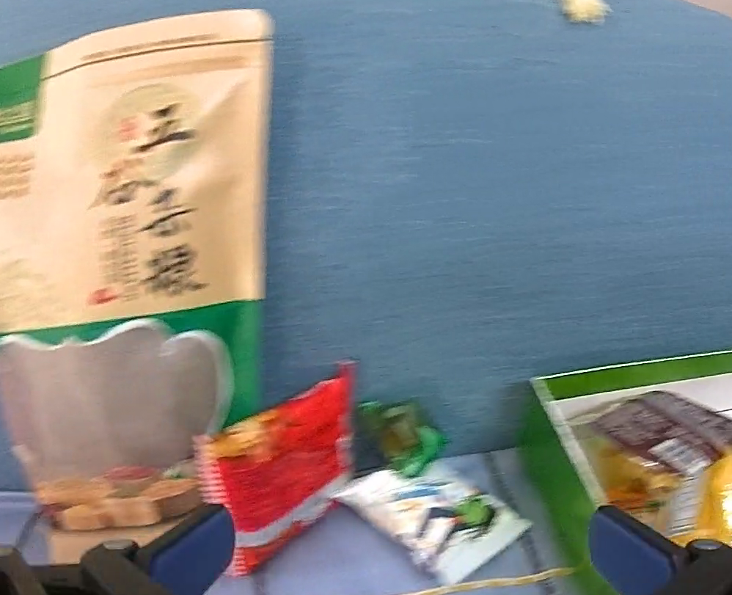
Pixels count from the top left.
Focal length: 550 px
The spot at pixel 35,358 appears at a camera distance of 23.1 centimeters.
In camera coordinates, the spot at pixel 578,400 has a depth of 34.8 centimeters.
In this image, the depth of the spot at pixel 632,29 is roughly 31.1 centimeters.
Relative to the camera, the spot at pixel 660,433 sits at a depth of 28.1 centimeters.
Measured from the camera, the spot at pixel 99,381 is 24.2 centimeters away.
Between the spot at pixel 14,169 and the spot at pixel 416,416, the one more in the foreground is the spot at pixel 14,169.
From the spot at pixel 416,416 to the spot at pixel 632,29 it is 29.8 centimeters.
In the real scene, the spot at pixel 14,169 and the spot at pixel 35,358 are separated by 9.5 centimeters, point to point.
